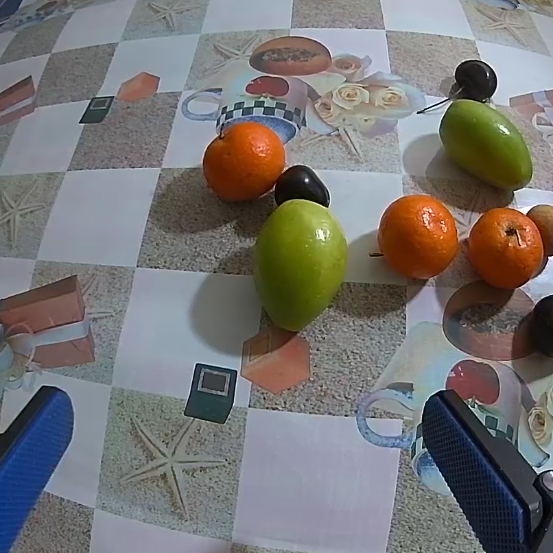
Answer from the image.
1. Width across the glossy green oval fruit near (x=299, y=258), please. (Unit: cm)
3.8 centimeters.
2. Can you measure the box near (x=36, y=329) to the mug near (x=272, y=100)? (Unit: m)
0.189 meters.
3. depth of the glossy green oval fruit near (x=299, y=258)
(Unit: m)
0.163 meters.
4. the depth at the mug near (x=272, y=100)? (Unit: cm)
24.0 centimeters.
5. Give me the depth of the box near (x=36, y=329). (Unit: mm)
208 millimeters.
